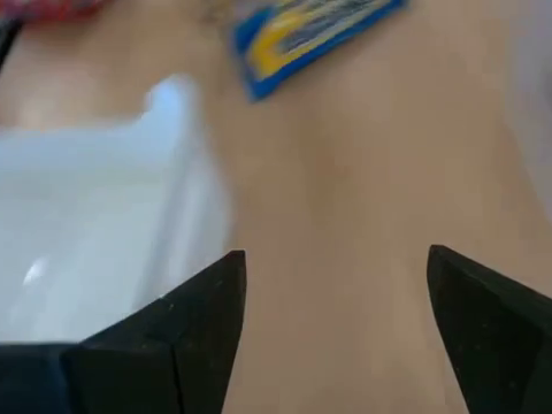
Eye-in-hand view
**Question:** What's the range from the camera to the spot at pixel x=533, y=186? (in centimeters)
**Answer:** 19.2 centimeters, roughly.

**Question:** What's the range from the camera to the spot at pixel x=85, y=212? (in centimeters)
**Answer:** 25.1 centimeters, roughly.

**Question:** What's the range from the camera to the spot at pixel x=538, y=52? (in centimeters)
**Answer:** 23.6 centimeters, roughly.

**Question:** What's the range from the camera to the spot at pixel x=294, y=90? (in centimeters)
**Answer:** 27.2 centimeters, roughly.

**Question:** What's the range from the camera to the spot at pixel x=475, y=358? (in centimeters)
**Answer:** 8.0 centimeters, roughly.

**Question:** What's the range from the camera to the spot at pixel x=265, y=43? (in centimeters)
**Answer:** 28.9 centimeters, roughly.

